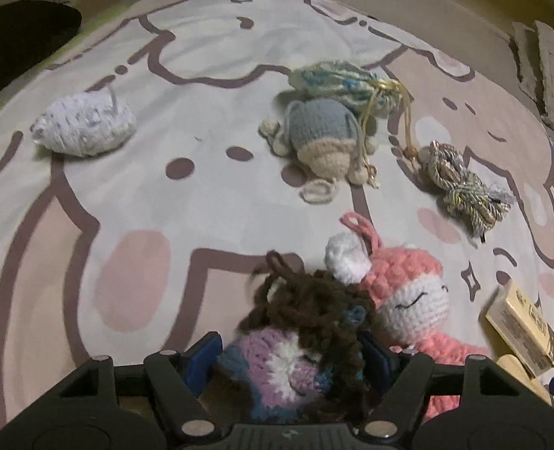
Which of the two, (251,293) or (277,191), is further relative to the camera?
(277,191)

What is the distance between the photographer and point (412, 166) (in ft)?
0.852

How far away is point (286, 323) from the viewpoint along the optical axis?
12.4 centimetres

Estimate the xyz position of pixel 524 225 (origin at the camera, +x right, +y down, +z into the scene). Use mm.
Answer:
(271, -10, 262)

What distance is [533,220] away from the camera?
0.270 metres

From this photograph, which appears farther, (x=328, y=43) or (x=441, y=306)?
(x=328, y=43)

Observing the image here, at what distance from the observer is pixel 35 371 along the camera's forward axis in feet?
0.389

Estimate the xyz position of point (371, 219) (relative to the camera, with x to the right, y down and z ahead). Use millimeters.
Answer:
(69, -5, 219)

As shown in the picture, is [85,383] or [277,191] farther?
[277,191]

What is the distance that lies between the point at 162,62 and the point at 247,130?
0.416ft

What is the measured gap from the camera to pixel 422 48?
40.1cm

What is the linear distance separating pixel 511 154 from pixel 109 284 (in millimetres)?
461

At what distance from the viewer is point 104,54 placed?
0.256 meters

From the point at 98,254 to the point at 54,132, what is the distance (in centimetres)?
9.4

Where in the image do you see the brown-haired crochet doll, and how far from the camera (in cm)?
(303, 337), 12.2 cm

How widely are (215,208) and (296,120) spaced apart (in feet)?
0.278

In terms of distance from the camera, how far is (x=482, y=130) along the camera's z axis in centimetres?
33.0

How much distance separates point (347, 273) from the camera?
14.5cm
